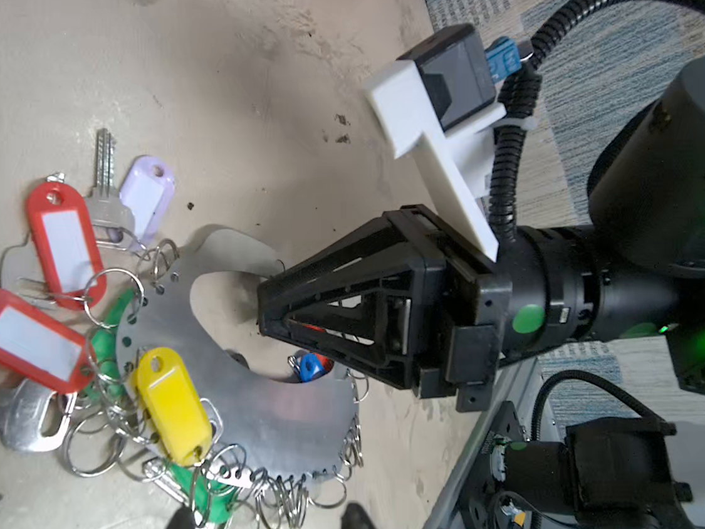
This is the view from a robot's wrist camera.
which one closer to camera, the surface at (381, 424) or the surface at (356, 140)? surface at (381, 424)
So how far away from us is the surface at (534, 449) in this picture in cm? 44.9
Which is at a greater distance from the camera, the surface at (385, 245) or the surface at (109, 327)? surface at (385, 245)
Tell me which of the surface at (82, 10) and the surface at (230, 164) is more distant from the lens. surface at (230, 164)
